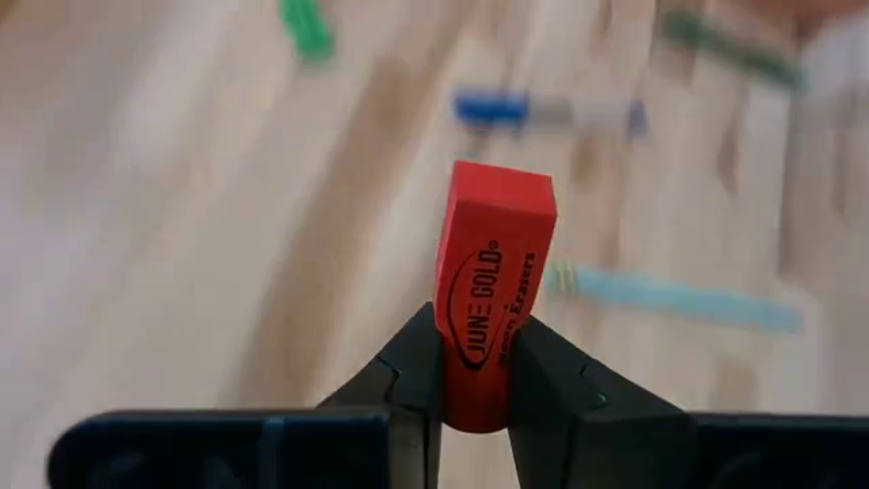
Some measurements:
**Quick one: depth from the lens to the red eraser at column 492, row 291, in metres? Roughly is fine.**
Depth: 0.08 metres.

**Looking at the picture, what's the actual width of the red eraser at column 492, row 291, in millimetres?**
Best guess: 18 millimetres.

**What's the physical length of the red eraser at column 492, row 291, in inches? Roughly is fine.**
2 inches end to end.

